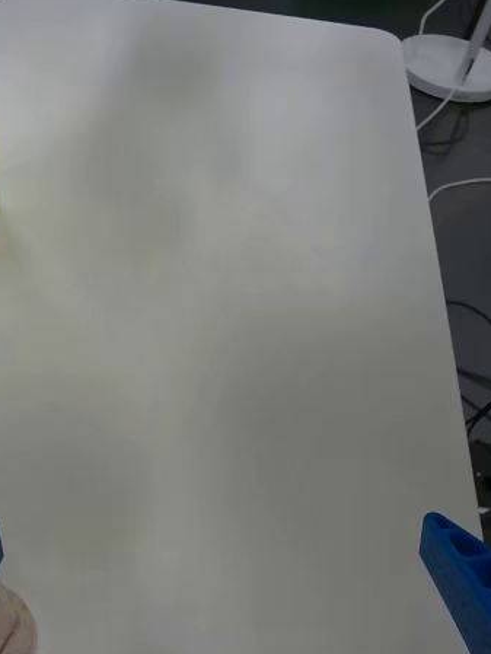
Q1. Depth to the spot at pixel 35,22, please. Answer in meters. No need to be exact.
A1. Somewhere near 0.84m.

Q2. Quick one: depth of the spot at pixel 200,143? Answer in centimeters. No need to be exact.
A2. About 68cm from the camera.

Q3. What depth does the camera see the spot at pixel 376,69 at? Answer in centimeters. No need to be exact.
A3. It's 85cm away.

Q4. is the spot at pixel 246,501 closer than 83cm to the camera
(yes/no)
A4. yes

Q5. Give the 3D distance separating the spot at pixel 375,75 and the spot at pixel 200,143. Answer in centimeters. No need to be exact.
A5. Looks like 32cm.

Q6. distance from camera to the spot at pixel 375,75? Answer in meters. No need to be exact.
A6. Close to 0.84m.

